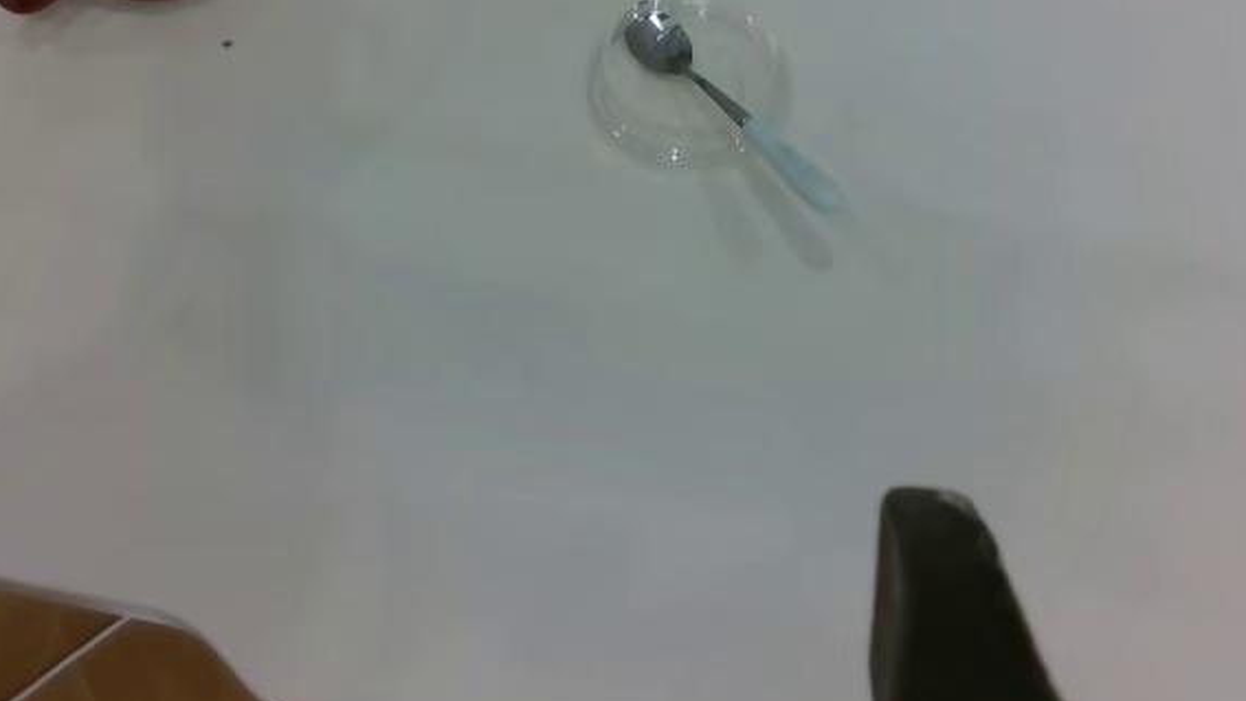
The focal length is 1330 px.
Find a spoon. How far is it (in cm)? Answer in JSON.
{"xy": [658, 40], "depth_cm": 57.7}
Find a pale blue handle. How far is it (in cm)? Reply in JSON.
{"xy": [801, 172], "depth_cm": 54.9}
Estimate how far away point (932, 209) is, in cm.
54.2
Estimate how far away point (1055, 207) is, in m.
0.543
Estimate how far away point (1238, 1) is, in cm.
59.9
